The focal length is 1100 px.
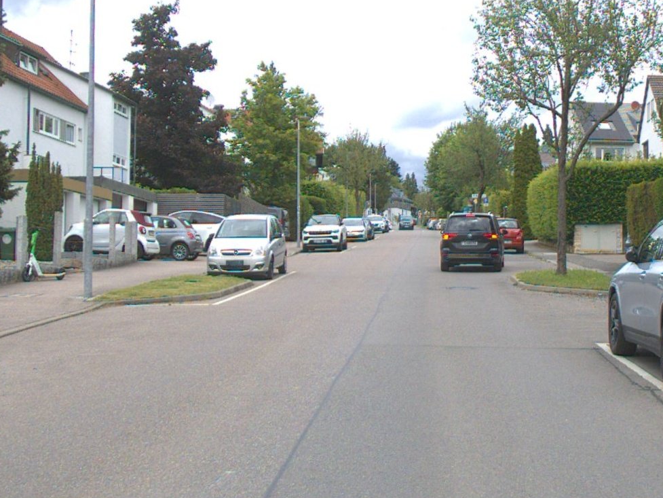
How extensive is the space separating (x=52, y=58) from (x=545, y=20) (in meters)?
43.8

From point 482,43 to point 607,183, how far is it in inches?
843

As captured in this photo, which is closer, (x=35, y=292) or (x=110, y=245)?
(x=35, y=292)

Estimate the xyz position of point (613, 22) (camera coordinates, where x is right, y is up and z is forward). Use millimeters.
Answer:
(5950, 4546, 22628)

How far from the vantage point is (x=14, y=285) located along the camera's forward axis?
2392cm

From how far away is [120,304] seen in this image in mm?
20707

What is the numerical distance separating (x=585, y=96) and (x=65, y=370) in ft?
56.5

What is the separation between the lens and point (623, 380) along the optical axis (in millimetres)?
10591

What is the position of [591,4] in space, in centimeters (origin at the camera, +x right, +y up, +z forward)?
(543, 488, 2247)

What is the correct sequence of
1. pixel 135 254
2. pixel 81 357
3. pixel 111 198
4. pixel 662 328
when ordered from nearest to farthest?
pixel 662 328, pixel 81 357, pixel 135 254, pixel 111 198

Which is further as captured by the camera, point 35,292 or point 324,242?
point 324,242

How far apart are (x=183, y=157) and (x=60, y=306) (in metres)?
44.6

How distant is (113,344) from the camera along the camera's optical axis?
1423 cm

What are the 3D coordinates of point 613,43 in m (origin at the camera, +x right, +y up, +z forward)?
(5.81, 4.03, 22.17)

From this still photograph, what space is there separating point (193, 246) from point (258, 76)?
3387 centimetres

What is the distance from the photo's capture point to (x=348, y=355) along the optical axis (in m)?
12.3

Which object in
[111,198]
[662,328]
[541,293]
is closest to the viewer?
[662,328]

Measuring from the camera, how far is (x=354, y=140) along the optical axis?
79.5 m

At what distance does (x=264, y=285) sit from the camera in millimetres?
25815

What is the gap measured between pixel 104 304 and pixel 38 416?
1152cm

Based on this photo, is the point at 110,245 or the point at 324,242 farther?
the point at 324,242

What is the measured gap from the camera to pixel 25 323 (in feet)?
56.7

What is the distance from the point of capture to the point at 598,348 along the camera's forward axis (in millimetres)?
13105
